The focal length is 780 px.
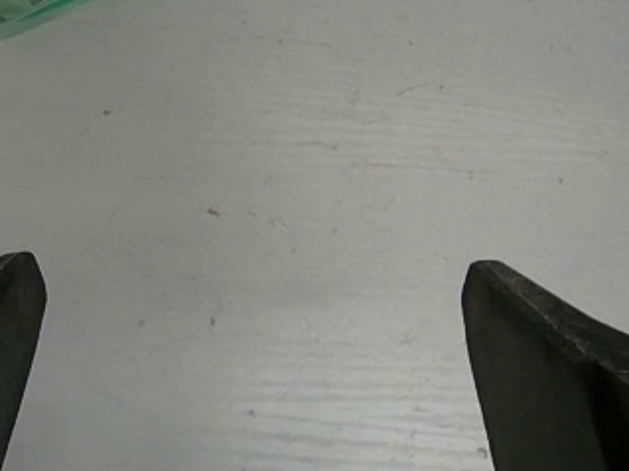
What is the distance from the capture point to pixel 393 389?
264 mm

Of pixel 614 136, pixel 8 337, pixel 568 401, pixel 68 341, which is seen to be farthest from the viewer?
pixel 614 136

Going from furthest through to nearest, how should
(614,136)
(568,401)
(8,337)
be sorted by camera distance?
(614,136), (8,337), (568,401)

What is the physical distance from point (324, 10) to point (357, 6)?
0.038 feet

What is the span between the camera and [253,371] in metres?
0.26

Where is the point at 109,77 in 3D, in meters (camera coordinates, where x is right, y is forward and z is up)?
(-0.067, 0.247, 0.052)

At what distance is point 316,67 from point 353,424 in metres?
0.12

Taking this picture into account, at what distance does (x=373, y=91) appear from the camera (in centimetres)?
25.9

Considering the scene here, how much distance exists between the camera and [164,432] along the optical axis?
0.26 meters

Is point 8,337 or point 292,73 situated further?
point 292,73

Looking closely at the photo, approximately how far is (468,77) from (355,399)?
11.5 centimetres

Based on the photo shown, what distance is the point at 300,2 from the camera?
25.4 centimetres

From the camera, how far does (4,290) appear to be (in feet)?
0.43

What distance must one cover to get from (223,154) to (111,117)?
0.126 feet

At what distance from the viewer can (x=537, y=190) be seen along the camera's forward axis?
0.27 m

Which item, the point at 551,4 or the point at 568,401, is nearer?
the point at 568,401

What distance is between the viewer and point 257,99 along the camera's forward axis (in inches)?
9.99

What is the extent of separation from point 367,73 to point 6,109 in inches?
4.68

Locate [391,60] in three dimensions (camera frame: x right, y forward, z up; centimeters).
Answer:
(2.6, 25.9, 5.9)

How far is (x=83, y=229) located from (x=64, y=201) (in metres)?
0.01

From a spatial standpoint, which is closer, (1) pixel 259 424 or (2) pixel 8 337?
(2) pixel 8 337

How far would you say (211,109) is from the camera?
0.25 metres

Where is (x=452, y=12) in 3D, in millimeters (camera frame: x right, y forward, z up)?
(47, 261, 76)
